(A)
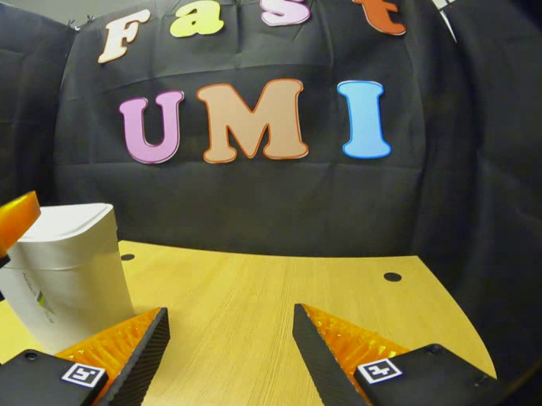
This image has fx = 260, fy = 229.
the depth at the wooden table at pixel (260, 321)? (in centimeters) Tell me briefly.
48.2 cm or so.
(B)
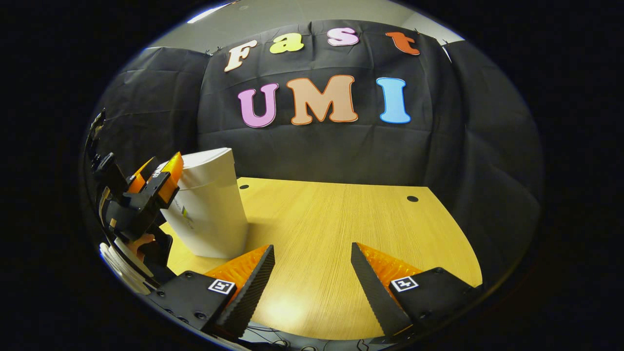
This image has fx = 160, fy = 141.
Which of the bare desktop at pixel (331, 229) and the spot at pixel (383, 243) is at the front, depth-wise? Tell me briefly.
Should be the spot at pixel (383, 243).
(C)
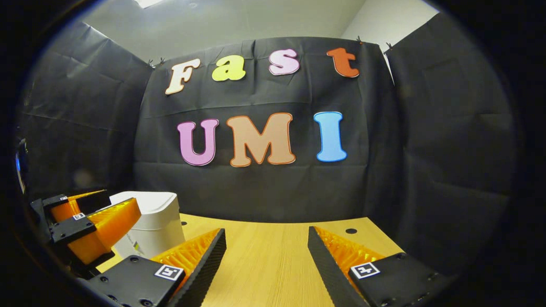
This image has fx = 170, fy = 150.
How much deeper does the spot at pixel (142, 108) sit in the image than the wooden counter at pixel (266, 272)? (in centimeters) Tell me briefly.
65.6 cm more distance.
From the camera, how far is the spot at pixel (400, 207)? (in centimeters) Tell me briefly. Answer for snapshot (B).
Depth: 55.3 cm.
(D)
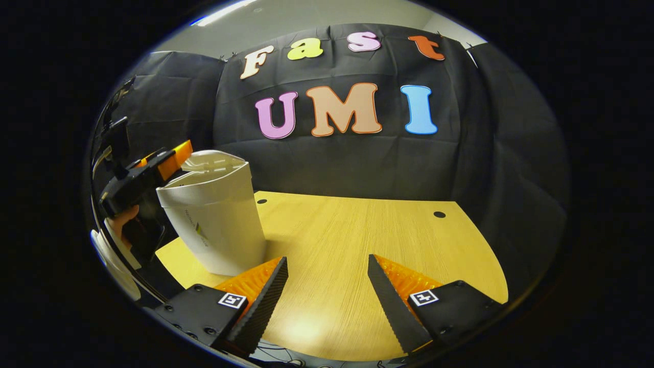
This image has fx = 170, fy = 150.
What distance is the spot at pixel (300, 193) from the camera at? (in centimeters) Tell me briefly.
Roughly 92.9 cm.
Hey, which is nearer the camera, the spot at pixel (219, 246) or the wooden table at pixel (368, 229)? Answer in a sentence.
The spot at pixel (219, 246) is nearer the lens.
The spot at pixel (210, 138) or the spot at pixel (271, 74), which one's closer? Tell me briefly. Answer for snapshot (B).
Going with the spot at pixel (271, 74).
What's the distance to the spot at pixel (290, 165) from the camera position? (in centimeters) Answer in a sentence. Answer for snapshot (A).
Its depth is about 80.5 cm.
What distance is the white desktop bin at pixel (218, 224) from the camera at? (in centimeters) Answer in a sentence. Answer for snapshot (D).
The camera is 27.8 cm from the white desktop bin at pixel (218, 224).
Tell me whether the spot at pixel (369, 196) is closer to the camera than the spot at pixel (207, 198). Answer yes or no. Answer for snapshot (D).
No.
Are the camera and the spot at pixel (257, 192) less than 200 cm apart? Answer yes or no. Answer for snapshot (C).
Yes.
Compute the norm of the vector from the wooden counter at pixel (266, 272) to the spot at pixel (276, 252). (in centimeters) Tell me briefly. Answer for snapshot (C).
Looks like 12.9 cm.
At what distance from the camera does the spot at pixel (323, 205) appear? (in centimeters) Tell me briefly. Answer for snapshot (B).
61.0 cm.
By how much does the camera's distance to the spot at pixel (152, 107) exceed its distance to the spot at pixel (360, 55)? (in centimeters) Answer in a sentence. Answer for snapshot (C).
I'd say 15.0 cm.
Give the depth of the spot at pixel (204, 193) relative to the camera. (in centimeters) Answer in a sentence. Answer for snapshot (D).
That's 23.8 cm.
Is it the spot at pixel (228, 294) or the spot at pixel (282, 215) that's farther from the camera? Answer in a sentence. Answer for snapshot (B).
I think the spot at pixel (282, 215).
